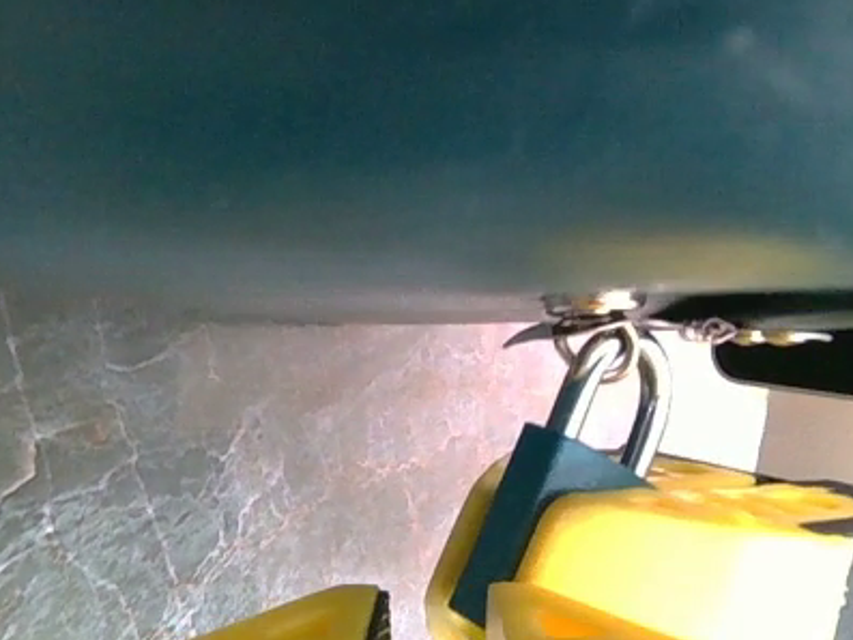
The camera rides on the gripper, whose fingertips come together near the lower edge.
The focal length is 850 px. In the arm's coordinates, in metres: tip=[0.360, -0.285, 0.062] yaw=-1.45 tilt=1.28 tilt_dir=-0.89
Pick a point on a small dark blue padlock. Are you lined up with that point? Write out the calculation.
Small dark blue padlock: at (546, 492)
Going straight down, the gripper lands at: (84, 590)
Gap right in the picture ≈ 0.008 m
Gap up in the picture ≈ 0.014 m
Picture right, in the arm's axes = (cos(yaw), sin(yaw)) = (cos(-1.45), sin(-1.45)) = (0.121, -0.993)
Picture up, in the arm's axes = (-sin(yaw), cos(yaw)) = (0.993, 0.121)
Move = gap right × picture right + gap up × picture up = 0.008 × (0.121, -0.993) + 0.014 × (0.993, 0.121) = (0.015, -0.006) m
Target = tip + move = (0.360, -0.285) + (0.015, -0.006) = (0.375, -0.291) m
Length of the move = √(0.015² + (-0.006)²) = 0.016 m
Lined up (within 0.02 m)? 0.016 < 0.02, so yes
